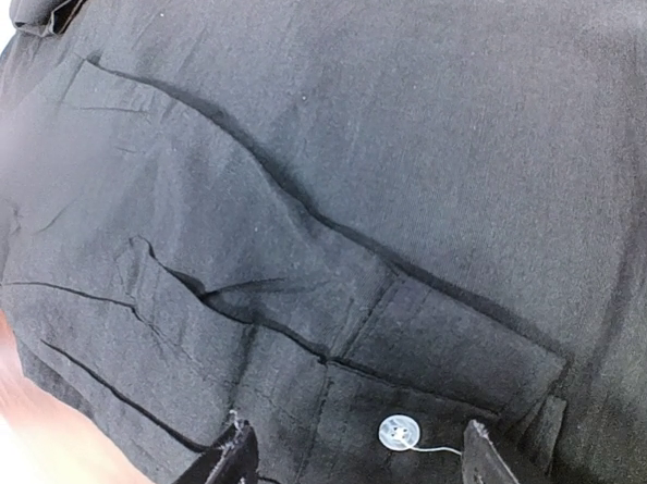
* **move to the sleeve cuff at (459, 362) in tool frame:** 27 millimetres to the right, 20 millimetres up, 12 millimetres forward.
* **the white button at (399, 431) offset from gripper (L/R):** 11 millimetres to the right.
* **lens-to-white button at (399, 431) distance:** 96 millimetres.
